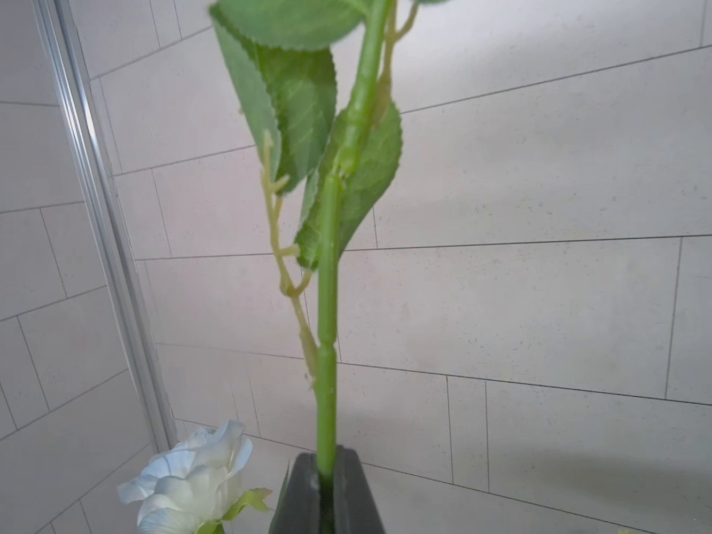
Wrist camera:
To grasp the bloom near <187, 486>, what opening width is needed?
About 0.047 m.
Let me know the depth of the bloom near <187, 486>.
About 0.201 m.
